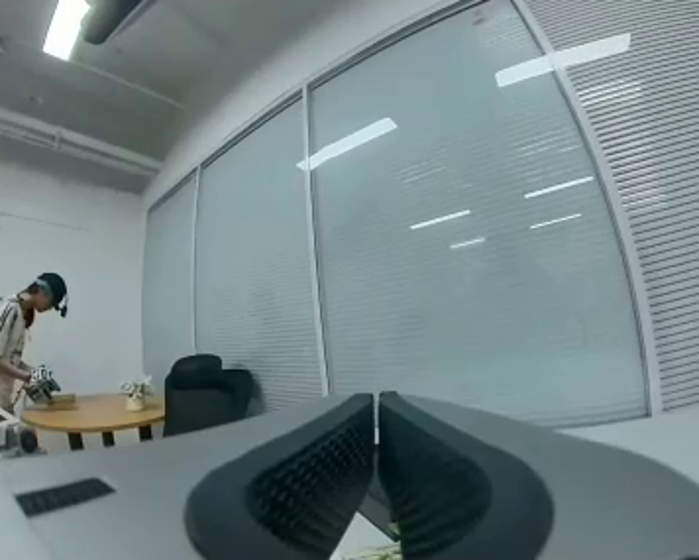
The actual distance between the spot at pixel [590, 189] and the spot at pixel [324, 179] is close to 1.04 m.
The spot at pixel [309, 297] appears at a camera distance of 1.29 m.
Of the spot at pixel [220, 56] and the spot at pixel [590, 189], nearest the camera position is the spot at pixel [590, 189].
Looking through the camera, the spot at pixel [505, 158] is about 0.85 m away.
Relative to the camera, the spot at pixel [330, 203] sits at a depth of 1.26 m.
Looking through the camera, the spot at pixel [324, 179] is about 1.30 m away.
Measured point to point, the spot at pixel [309, 297] and the spot at pixel [505, 158] are 0.94 m apart.
